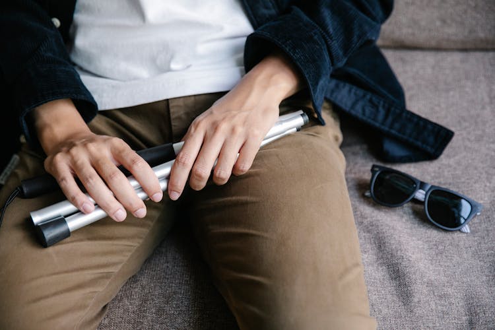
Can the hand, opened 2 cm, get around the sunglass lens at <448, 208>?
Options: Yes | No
No
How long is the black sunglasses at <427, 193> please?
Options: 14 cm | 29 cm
14 cm
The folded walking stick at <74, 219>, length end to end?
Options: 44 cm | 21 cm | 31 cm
31 cm
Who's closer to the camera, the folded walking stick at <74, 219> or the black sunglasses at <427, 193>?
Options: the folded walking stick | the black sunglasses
the folded walking stick
